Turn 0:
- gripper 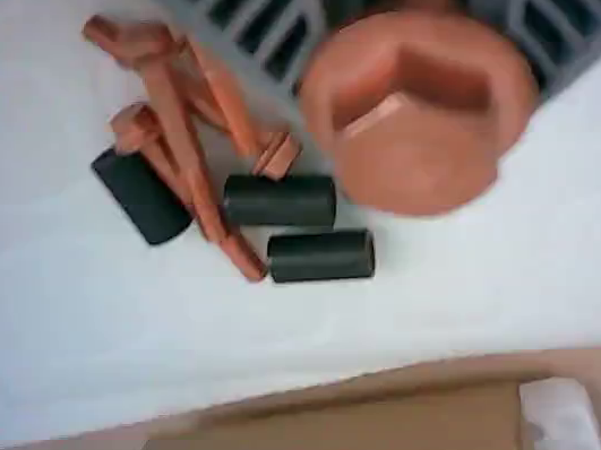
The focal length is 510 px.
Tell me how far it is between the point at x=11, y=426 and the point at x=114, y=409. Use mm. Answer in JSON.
{"estimate_mm": 55}
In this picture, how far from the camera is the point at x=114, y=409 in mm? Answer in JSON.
{"estimate_mm": 260}
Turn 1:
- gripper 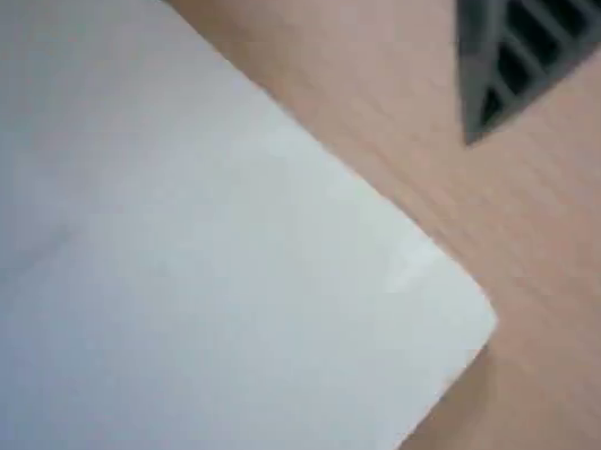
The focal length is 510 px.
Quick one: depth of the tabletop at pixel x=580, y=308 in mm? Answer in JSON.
{"estimate_mm": 243}
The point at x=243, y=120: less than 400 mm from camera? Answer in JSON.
{"estimate": true}
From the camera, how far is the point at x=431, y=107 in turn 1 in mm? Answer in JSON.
{"estimate_mm": 215}
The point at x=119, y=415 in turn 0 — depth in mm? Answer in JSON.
{"estimate_mm": 260}
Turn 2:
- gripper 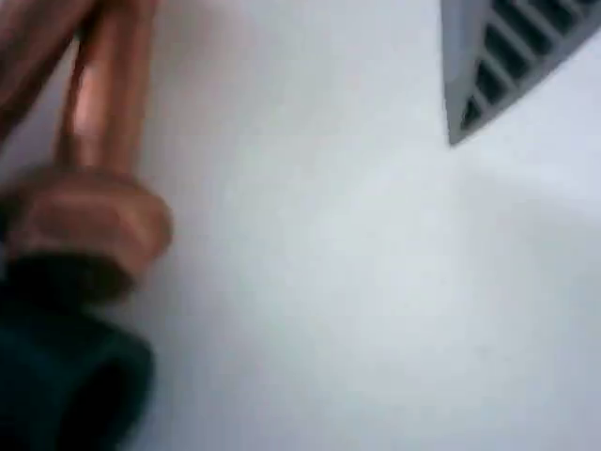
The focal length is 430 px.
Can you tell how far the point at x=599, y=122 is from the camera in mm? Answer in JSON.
{"estimate_mm": 108}
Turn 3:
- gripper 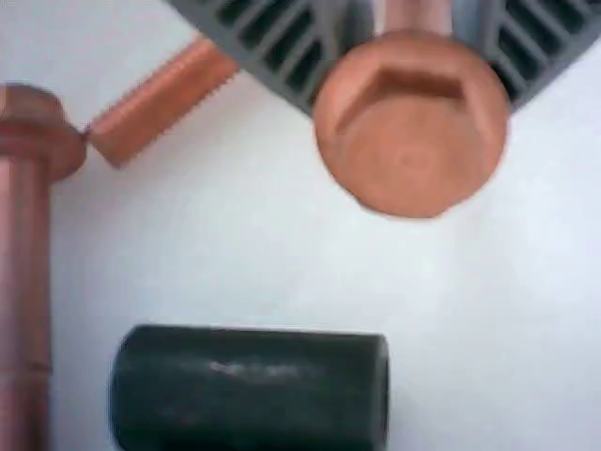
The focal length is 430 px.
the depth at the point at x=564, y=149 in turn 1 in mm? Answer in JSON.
{"estimate_mm": 221}
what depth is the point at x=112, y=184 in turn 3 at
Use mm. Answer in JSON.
{"estimate_mm": 151}
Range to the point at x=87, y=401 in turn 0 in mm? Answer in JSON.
{"estimate_mm": 259}
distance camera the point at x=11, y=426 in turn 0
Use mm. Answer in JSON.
{"estimate_mm": 259}
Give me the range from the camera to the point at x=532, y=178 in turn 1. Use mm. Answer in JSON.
{"estimate_mm": 225}
